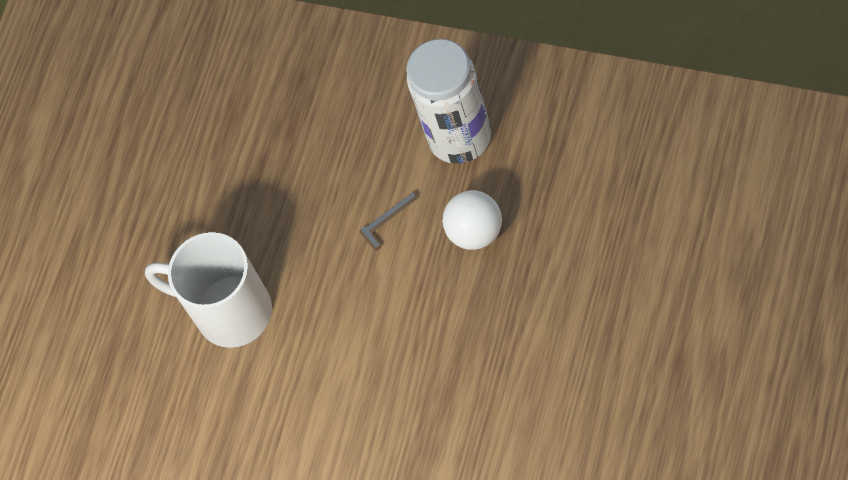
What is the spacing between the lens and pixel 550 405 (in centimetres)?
197.9

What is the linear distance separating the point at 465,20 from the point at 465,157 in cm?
95.4

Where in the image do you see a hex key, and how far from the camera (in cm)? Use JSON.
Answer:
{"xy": [383, 220], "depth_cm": 207.3}

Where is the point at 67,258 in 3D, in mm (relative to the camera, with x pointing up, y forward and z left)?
(-18, 2118, 356)

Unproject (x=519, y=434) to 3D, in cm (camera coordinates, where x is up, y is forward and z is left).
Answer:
(-18.1, 197.2, -8.9)

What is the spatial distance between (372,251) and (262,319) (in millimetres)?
127

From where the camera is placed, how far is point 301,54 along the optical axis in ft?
7.122

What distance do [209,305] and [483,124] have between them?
1.057 feet

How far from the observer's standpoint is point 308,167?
2118mm

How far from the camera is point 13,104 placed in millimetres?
2200

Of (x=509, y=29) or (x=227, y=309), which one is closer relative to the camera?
(x=227, y=309)

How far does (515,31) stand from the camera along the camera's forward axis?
298.3 cm

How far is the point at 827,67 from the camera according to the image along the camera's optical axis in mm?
2887

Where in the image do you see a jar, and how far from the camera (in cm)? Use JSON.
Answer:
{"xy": [448, 101], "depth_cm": 197.3}

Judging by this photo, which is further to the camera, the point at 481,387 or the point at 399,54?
the point at 399,54

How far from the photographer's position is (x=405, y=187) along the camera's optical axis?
2.092 meters

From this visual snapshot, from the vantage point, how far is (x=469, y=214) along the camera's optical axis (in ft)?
6.587

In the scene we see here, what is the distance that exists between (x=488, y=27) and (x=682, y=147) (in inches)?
38.03

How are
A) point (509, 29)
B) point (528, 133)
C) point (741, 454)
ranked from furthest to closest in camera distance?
point (509, 29)
point (528, 133)
point (741, 454)
